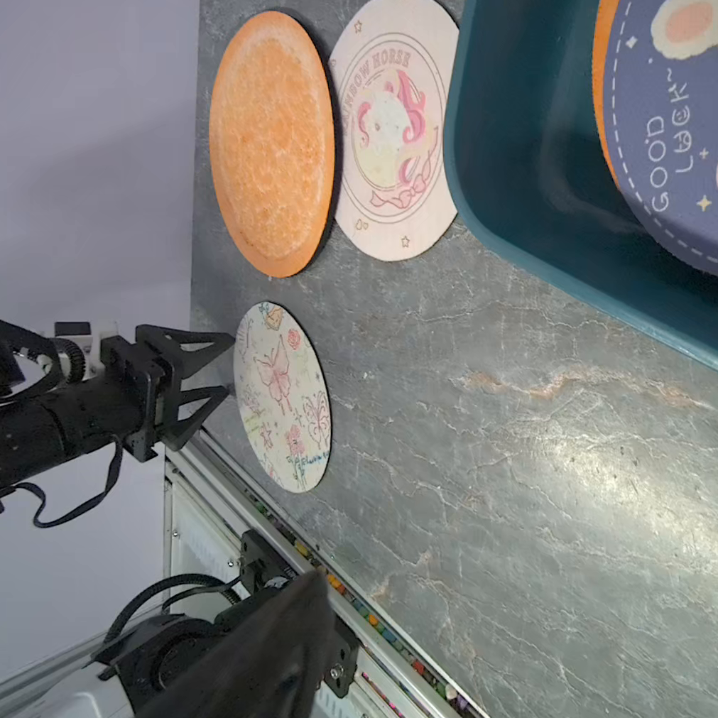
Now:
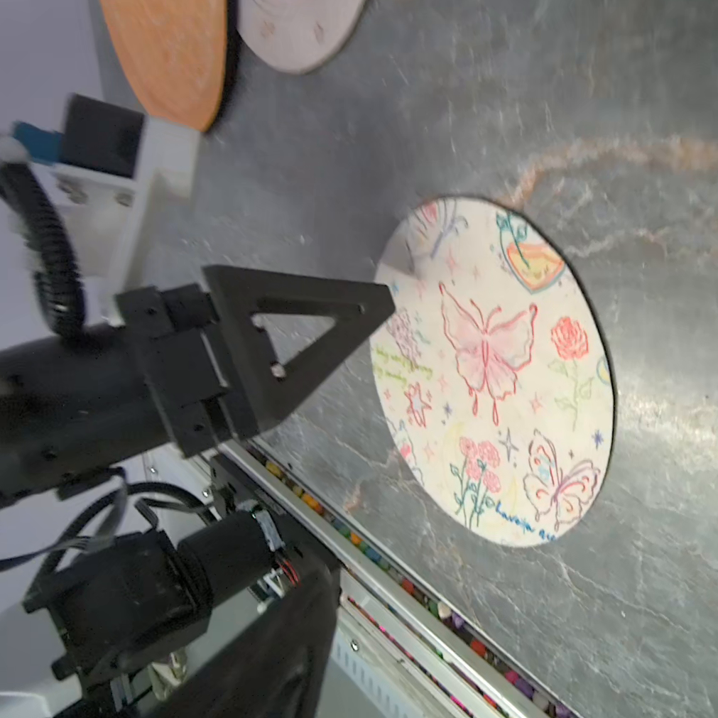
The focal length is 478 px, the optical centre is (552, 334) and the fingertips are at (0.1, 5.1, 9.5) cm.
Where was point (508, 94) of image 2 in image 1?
[547, 322]
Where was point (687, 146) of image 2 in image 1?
[668, 391]
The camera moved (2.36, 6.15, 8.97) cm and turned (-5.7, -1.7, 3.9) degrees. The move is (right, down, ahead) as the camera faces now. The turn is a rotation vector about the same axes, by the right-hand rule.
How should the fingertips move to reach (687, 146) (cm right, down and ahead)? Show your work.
In image 1: (668, 391)
Lens distortion: small, but non-square pixels can throw off triangulation
Depth ≈ 17.3 cm
Right of the camera ≈ 4.9 cm
Down from the camera ≈ -6.3 cm
Offset = (right, down, depth) − fingertips = (4.9, -6.3, 17.3) − (0.1, 5.1, 9.5) = (4.8, -11.4, 7.8) cm
Is that point where the fingertips would close? no
